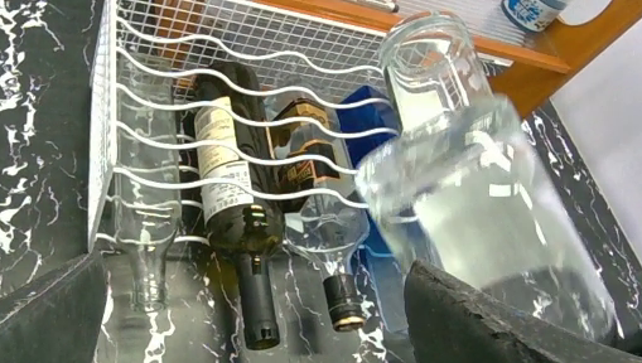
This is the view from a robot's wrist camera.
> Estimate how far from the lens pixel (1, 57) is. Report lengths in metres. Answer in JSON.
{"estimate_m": 0.532}
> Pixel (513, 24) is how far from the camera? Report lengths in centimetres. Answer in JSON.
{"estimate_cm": 73.3}
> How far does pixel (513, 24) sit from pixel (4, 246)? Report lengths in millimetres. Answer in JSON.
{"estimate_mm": 646}
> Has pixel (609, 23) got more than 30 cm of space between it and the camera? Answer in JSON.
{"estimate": true}
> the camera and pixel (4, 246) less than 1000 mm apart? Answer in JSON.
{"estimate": true}
